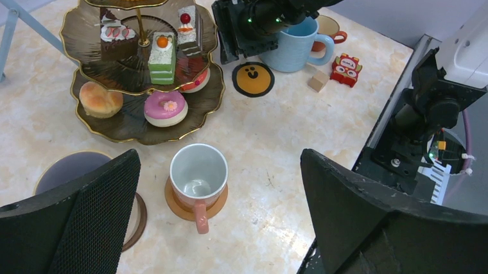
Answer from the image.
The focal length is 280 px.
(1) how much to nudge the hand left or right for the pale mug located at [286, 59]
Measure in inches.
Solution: 4.9 in to the right, approximately.
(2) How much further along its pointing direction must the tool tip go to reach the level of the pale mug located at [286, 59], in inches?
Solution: Still 13.6 in.
